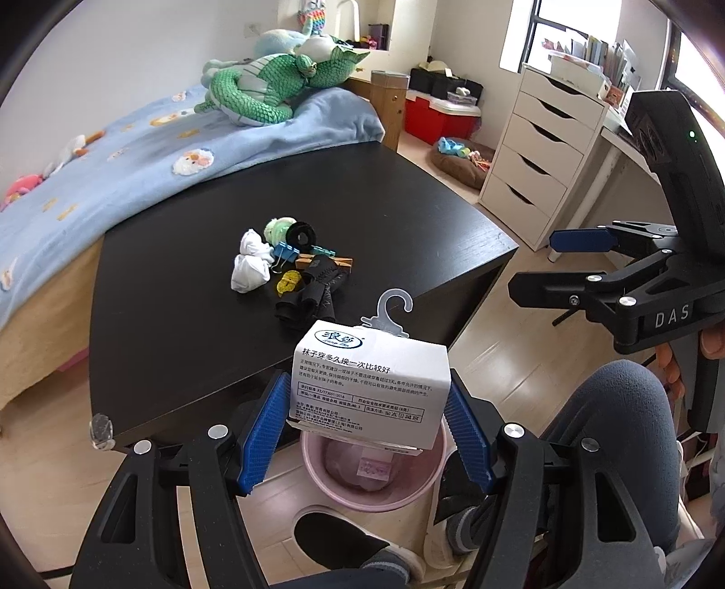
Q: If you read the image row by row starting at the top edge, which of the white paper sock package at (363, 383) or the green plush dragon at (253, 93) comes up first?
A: The green plush dragon
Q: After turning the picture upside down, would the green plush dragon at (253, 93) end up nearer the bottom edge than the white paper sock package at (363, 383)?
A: Yes
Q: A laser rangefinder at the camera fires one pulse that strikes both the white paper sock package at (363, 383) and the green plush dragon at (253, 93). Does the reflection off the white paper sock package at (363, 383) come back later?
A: No
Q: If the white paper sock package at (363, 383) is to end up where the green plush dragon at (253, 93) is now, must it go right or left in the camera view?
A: Left
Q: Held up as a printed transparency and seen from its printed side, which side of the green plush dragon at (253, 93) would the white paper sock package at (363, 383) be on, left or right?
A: Right
